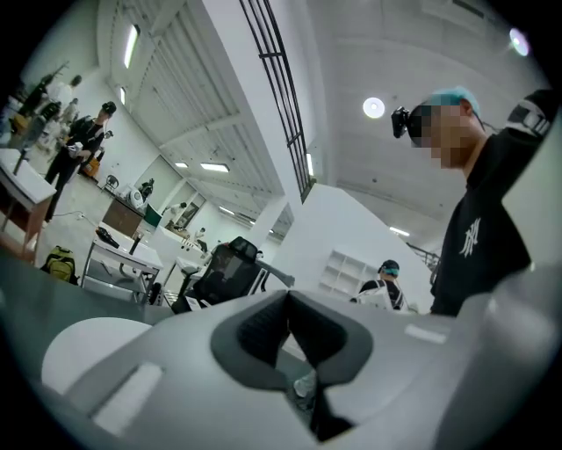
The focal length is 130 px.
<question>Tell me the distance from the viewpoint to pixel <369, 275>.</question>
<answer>Depth: 218.3 cm.</answer>
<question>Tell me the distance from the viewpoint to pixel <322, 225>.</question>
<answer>Depth: 307.4 cm.</answer>
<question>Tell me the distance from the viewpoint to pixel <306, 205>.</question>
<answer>Depth: 353.3 cm.</answer>
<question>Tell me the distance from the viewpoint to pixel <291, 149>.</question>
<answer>Depth: 256.9 cm.</answer>
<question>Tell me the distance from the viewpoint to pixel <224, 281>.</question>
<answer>Depth: 129.5 cm.</answer>
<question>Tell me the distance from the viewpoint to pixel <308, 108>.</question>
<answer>Depth: 269.4 cm.</answer>
